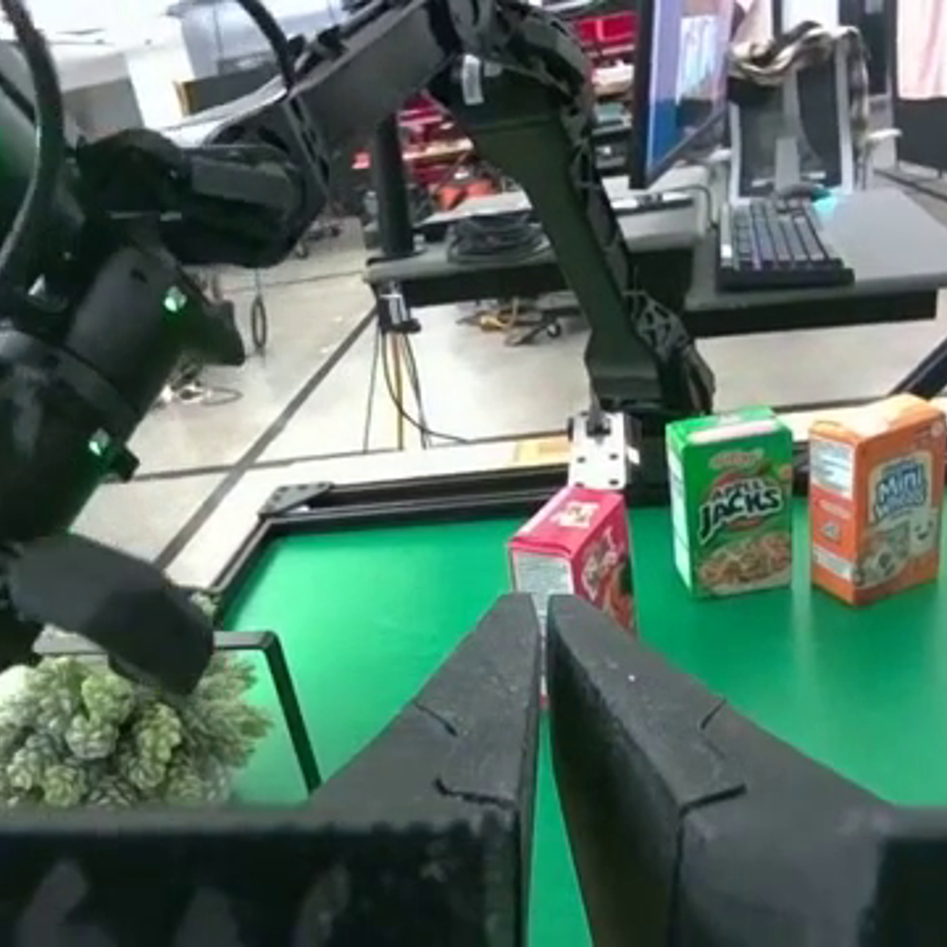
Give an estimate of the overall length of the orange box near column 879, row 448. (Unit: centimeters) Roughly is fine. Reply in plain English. close to 13 centimeters
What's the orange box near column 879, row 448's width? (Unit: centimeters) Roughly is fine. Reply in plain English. 8 centimeters
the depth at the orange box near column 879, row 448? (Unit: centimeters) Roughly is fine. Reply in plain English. I'd say 52 centimeters.
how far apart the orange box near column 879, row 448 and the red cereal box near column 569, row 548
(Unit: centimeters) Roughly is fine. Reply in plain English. About 21 centimeters.
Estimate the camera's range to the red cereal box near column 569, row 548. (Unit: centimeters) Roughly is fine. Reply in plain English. The depth is 46 centimeters.
